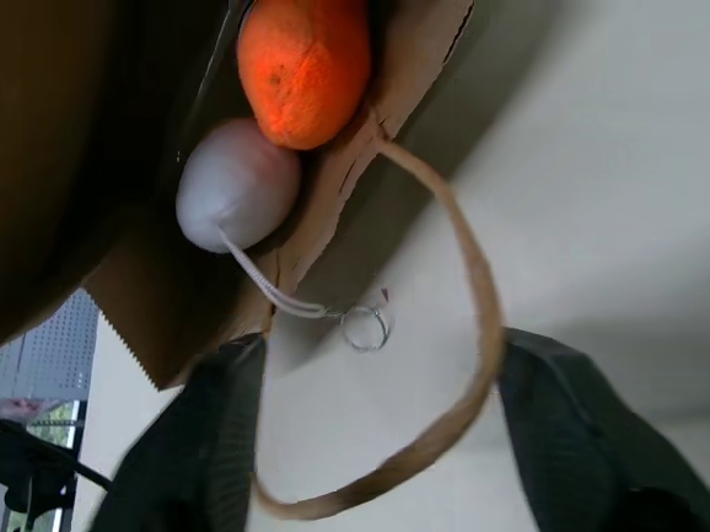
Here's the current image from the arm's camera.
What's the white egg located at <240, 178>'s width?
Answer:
4.3 centimeters
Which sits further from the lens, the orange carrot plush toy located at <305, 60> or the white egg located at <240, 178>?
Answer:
the white egg
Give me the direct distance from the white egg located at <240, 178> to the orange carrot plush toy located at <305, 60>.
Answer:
4.6 centimeters
